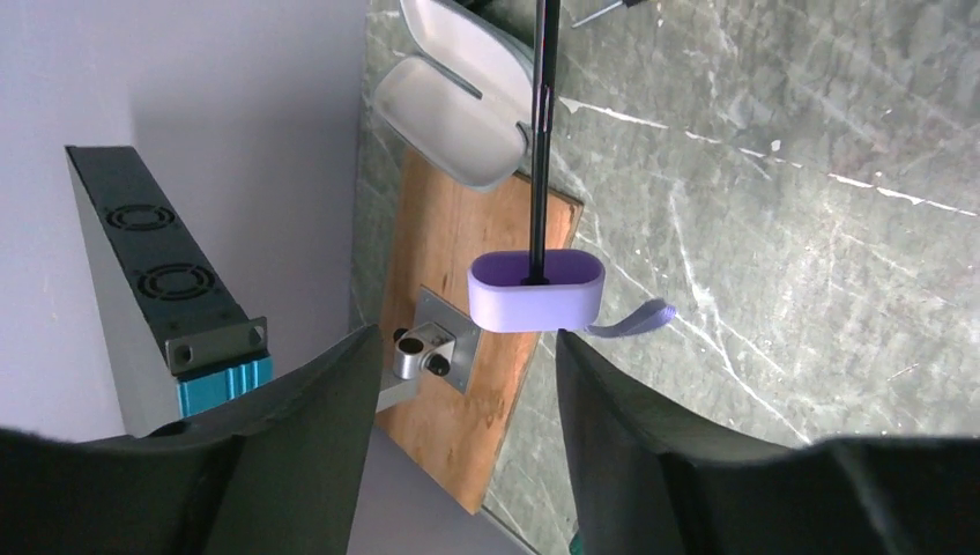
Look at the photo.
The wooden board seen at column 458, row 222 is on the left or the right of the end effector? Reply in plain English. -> Aligning the TCP with the wooden board seen at column 458, row 222 requires a shift to the left.
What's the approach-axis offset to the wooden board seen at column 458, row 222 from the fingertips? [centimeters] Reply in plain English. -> The forward offset of the wooden board seen at column 458, row 222 from the gripper's fingertips along the gripper's pointing direction is 30.0 cm.
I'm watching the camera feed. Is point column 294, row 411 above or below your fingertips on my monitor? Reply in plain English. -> In the camera image, point column 294, row 411 is below the fingertips.
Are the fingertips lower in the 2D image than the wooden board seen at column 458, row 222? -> Yes.
